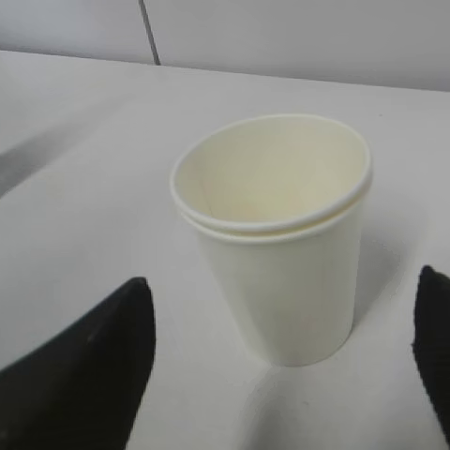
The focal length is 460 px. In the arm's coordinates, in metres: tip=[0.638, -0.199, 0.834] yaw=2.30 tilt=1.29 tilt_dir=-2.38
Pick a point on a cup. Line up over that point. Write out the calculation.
Cup: at (274, 235)
Going straight down, the gripper lands at: (301, 439)
Offset right in the image ≈ -0.002 m
Offset up in the image ≈ 0.027 m
Image right, in the arm's axes = (cos(yaw), sin(yaw)) = (cos(2.30), sin(2.30)) = (-0.666, 0.746)
Image up, in the arm's axes = (-sin(yaw), cos(yaw)) = (-0.746, -0.666)
Move = offset right × image right + offset up × image up = -0.002 × (-0.666, 0.746) + 0.027 × (-0.746, -0.666) = (-0.019, -0.019) m
Goal = tip + move = (0.638, -0.199) + (-0.019, -0.019) = (0.619, -0.218) m
Distance to move = √((-0.019)² + (-0.019)²) = 0.027 m
Already lined up (within 0.02 m)? 0.027 ≥ 0.02, so no
